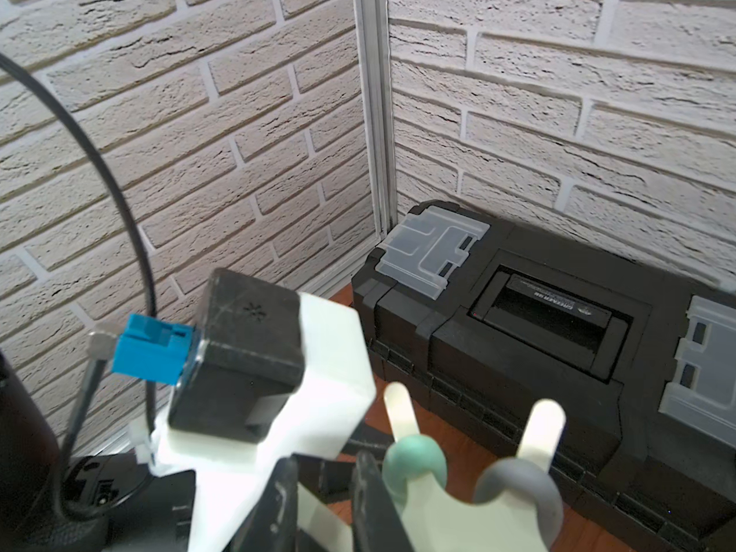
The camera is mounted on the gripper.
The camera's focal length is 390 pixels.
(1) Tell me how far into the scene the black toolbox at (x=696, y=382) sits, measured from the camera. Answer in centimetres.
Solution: 31.0
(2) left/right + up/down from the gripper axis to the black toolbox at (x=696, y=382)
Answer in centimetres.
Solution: 29.2 right; 13.4 down
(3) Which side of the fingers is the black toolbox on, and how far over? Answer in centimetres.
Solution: 29.2 right
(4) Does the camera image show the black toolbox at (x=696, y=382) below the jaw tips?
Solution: no
